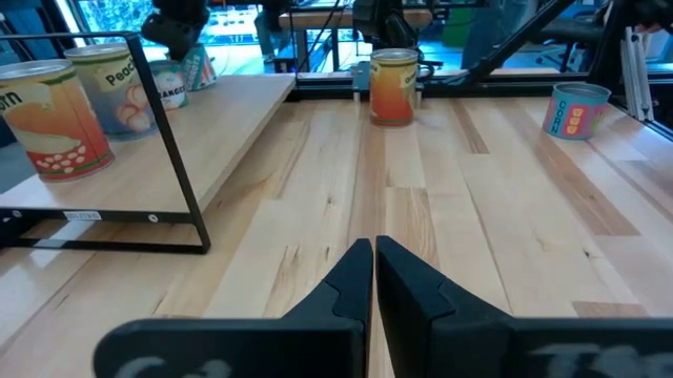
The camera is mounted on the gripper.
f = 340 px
foreground pick, pixel (x=231, y=30) vs pixel (x=416, y=158): pixel (x=416, y=158)
pixel (x=498, y=195) depth from viewpoint: 35 centimetres
pixel (x=119, y=302) observed depth: 26 centimetres
pixel (x=349, y=224)/pixel (x=131, y=40) closer to camera: pixel (x=131, y=40)
pixel (x=131, y=40) ↔ pixel (x=349, y=224) distance: 22 centimetres
point-to-point distance pixel (x=119, y=302)–pixel (x=231, y=30): 384 centimetres
depth reading for pixel (x=419, y=349): 6 centimetres
